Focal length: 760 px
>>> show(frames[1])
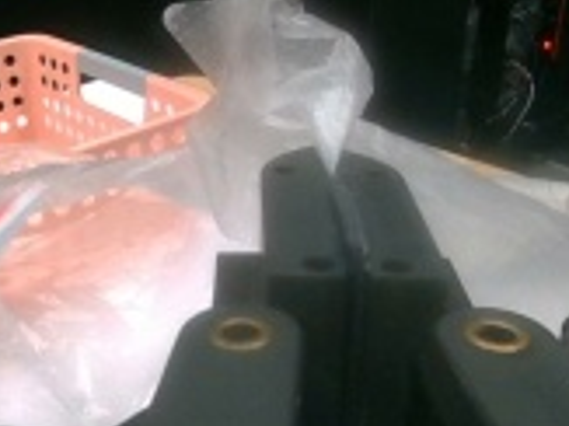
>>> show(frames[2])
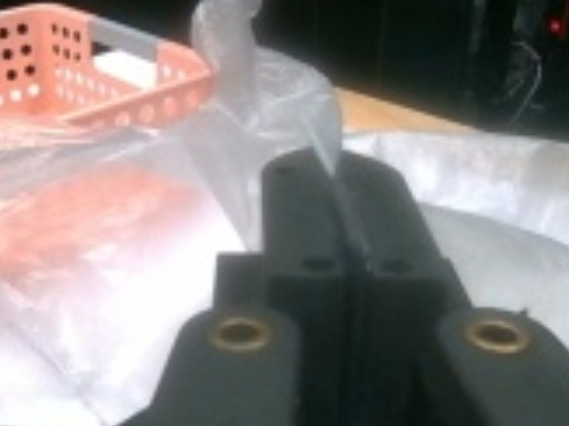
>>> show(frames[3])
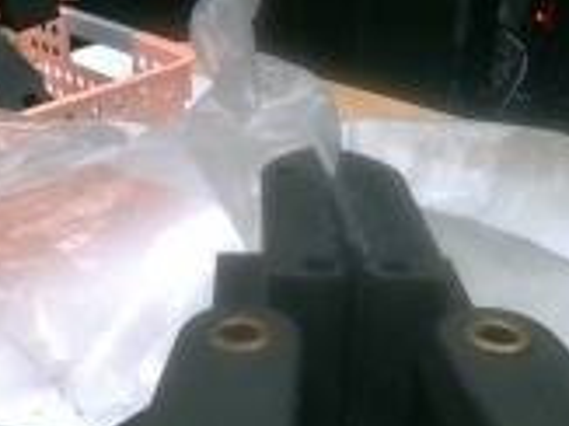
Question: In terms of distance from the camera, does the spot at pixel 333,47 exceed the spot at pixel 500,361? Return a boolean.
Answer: True

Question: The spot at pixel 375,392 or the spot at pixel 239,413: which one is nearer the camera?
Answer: Should be the spot at pixel 239,413.

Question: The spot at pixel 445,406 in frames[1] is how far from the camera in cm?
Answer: That's 6.9 cm.

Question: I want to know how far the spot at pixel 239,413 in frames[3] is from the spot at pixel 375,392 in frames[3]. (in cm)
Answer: Roughly 2.5 cm.

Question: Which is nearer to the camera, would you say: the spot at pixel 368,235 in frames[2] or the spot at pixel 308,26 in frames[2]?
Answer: Should be the spot at pixel 368,235 in frames[2].

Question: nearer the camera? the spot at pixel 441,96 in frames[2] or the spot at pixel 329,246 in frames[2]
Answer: The spot at pixel 329,246 in frames[2] is closer to the camera.

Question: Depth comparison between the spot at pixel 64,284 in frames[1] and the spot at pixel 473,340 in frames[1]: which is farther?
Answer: The spot at pixel 64,284 in frames[1] is further.

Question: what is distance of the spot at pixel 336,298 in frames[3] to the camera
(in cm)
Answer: About 8.2 cm from the camera.

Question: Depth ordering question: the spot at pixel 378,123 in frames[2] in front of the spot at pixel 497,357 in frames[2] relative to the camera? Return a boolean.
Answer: False

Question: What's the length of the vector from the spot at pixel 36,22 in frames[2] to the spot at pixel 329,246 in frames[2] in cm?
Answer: It comes to 50.6 cm.

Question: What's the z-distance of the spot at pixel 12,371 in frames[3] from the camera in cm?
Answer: It's about 31.9 cm away.

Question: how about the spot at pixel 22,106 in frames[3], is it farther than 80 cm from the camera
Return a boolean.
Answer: False

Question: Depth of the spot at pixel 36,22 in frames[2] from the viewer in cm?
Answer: It's 53.8 cm away.

